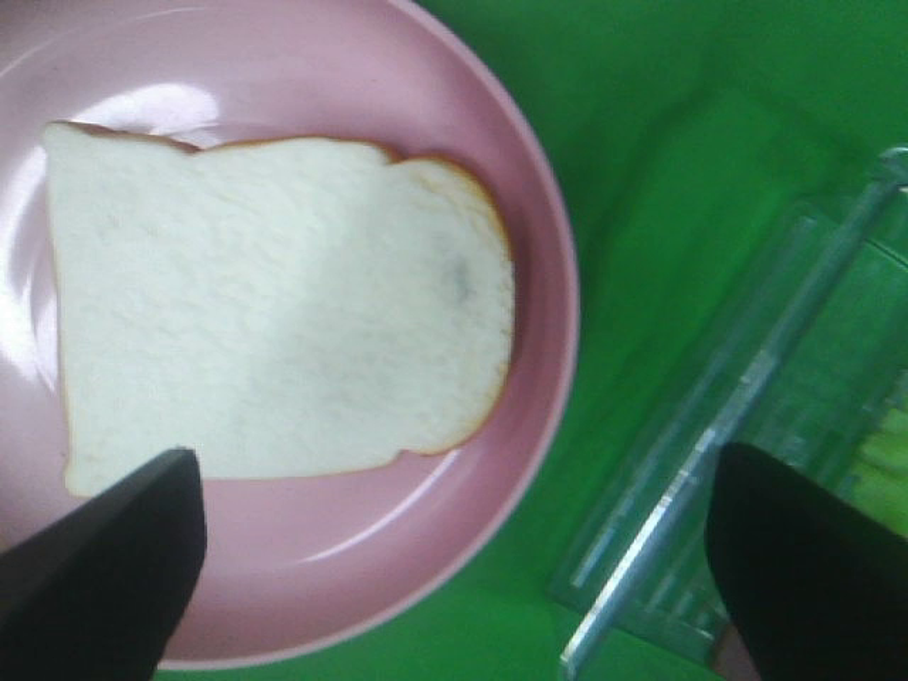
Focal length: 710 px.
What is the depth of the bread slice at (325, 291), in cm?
19.7
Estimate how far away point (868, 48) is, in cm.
24.6
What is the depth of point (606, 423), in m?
0.256
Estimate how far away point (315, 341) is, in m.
0.204
